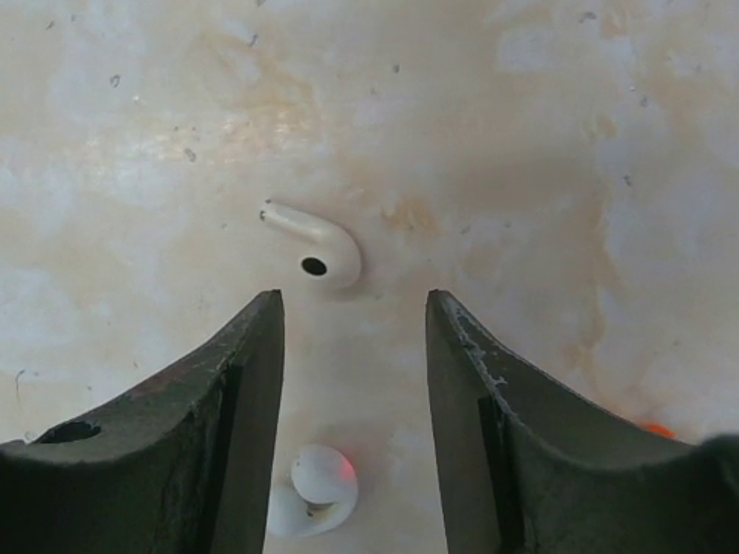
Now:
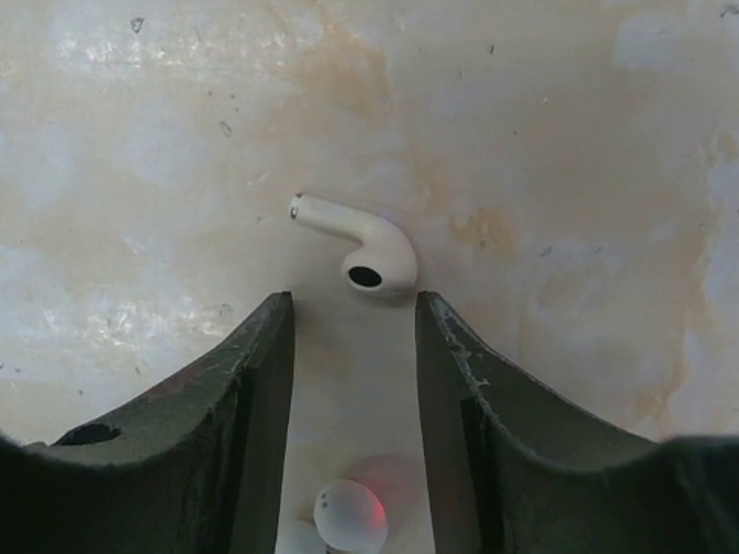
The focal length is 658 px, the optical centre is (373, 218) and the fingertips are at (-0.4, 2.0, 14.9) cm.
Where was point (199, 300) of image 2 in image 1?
[181, 299]
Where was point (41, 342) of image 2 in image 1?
[54, 348]
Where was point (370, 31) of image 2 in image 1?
[297, 65]
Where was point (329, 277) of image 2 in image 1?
[286, 269]
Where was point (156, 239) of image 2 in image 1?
[143, 251]
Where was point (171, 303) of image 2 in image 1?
[159, 304]
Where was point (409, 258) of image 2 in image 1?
[350, 247]
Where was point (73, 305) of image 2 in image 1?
[78, 313]
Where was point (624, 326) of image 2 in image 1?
[542, 287]
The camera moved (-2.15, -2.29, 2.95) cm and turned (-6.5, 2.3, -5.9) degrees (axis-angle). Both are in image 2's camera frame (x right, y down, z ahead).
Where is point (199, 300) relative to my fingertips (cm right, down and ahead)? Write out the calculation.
Same point in image 1: (181, 299)
Lens distortion: small
Without the rotation = (181, 299) rotated by (6.5, -2.3, 5.9) degrees = (150, 203)
Shift in y = 203 − 300 = -97 px
Pixels from centre = 203 − 218 = -15 px
Depth = (focal length × move down − pixels from centre × move ahead) ÷ shift = (658 × (-2.29) − (-15) × 2.95) ÷ (-97) = (-1506.82 − (-44.25)) ÷ (-97) = -1462.57 ÷ (-97) = 15.1 cm
Right of the camera = (x − centre x) × depth ÷ focal length = (199 − 373) × 15.1 ÷ 658 = -4.0 cm
Down from the camera = (y − centre y) × depth ÷ focal length = (300 − 218) × 15.1 ÷ 658 = 1.9 cm
From the fingertips = (right, down, depth) − fingertips = (-4.0, 1.9, 15.1) − (-0.4, 2.0, 14.9) = (-3.6, -0.1, 0.2) cm
Would closing now pinch that exact spot? maybe
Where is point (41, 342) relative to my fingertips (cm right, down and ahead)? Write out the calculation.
Same point in image 1: (54, 348)
Lens distortion: small
Without the rotation = (54, 348) rotated by (6.5, -2.3, 5.9) degrees = (17, 239)
Shift in y = 239 − 342 = -103 px
Pixels from centre = 239 − 218 = 21 px
Depth = (focal length × move down − pixels from centre × move ahead) ÷ shift = (658 × (-2.29) − 21 × 2.95) ÷ (-103) = (-1506.82 − 61.95) ÷ (-103) = -1568.77 ÷ (-103) = 15.2 cm
Right of the camera = (x − centre x) × depth ÷ focal length = (41 − 373) × 15.2 ÷ 658 = -7.7 cm
Down from the camera = (y − centre y) × depth ÷ focal length = (342 − 218) × 15.2 ÷ 658 = 2.9 cm
From the fingertips = (right, down, depth) − fingertips = (-7.7, 2.9, 15.2) − (-0.4, 2.0, 14.9) = (-7.3, 0.9, 0.3) cm
Would closing now pinch that exact spot? no
